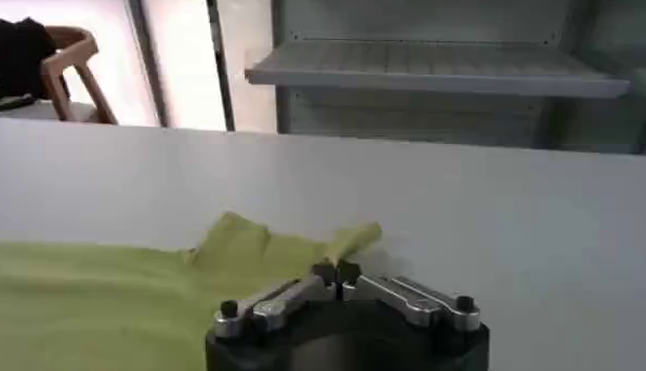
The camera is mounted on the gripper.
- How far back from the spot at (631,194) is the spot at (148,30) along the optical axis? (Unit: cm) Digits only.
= 127.8
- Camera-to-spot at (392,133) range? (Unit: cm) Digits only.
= 130.1
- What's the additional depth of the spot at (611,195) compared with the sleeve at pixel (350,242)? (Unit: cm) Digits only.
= 6.1
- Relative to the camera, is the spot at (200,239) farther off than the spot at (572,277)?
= yes
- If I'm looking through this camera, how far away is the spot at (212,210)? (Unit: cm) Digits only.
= 28.9
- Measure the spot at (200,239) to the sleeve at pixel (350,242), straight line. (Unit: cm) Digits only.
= 10.8
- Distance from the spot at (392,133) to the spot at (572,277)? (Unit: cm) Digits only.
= 111.5
